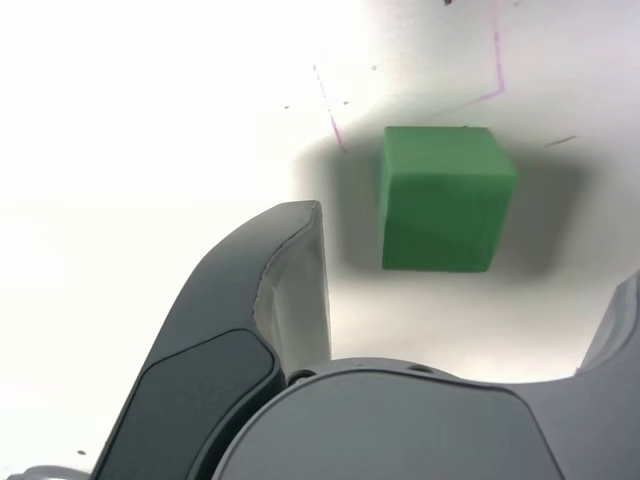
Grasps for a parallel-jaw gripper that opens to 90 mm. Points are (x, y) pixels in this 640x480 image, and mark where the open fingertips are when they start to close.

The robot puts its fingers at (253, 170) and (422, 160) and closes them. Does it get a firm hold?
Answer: No

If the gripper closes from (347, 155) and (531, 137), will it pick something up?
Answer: Yes

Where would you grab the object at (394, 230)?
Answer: [[334, 179], [528, 191]]

